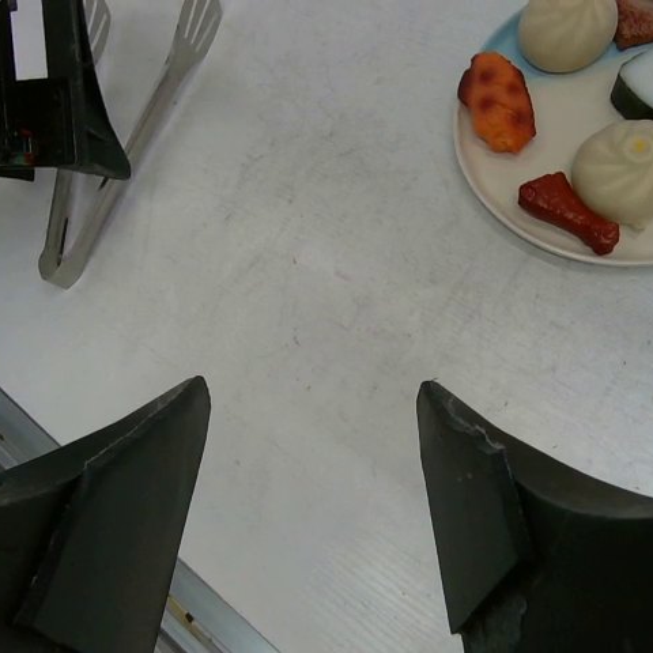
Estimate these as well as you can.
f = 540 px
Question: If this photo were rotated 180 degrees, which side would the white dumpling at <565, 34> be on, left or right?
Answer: Left.

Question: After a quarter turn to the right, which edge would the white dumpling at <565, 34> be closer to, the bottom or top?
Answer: Bottom.

